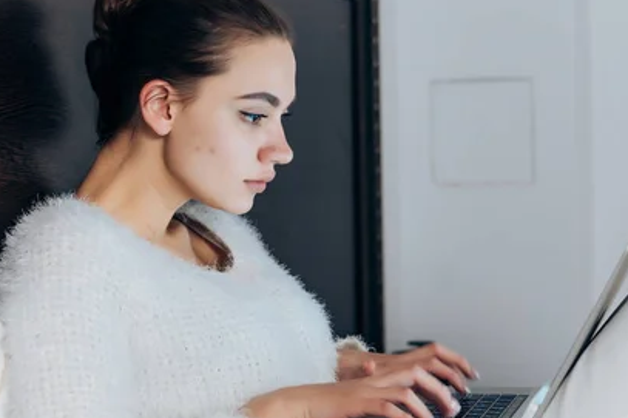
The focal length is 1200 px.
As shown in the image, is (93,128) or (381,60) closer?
(93,128)

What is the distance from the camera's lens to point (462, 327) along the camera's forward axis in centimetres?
316

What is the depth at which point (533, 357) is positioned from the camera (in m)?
3.14

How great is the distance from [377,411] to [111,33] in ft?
2.14

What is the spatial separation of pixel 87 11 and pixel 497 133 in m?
1.57

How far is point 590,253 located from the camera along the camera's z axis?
316 cm

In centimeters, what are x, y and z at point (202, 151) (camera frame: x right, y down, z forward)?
(-15, -8, 160)

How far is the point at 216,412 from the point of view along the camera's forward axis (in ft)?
4.79

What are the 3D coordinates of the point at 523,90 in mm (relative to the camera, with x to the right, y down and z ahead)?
(538, -305, 3084)

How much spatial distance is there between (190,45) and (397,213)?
1.63 m

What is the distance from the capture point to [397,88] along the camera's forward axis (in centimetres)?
314

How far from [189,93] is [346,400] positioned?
46 cm

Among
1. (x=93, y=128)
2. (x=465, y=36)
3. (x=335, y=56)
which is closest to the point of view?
(x=93, y=128)

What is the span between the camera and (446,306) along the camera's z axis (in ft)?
10.4

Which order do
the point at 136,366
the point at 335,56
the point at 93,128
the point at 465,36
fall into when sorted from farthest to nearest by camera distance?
the point at 465,36 → the point at 335,56 → the point at 93,128 → the point at 136,366

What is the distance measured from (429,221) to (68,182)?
5.23 ft

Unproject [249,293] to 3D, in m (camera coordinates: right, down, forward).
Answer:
(-0.09, 0.12, 1.71)

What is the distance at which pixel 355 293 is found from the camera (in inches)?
108

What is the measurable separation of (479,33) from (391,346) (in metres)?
0.84

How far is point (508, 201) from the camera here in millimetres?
3118

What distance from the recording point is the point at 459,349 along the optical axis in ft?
10.4

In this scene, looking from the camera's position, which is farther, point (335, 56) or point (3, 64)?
point (335, 56)
